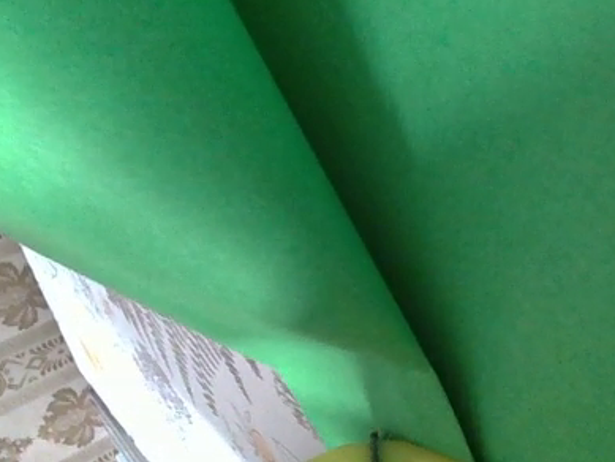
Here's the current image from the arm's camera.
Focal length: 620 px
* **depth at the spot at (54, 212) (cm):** 6.5
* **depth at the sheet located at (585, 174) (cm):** 4.8
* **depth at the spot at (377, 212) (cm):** 7.4
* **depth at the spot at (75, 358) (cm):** 60.4
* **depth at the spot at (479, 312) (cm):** 6.6
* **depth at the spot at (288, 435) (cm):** 14.6
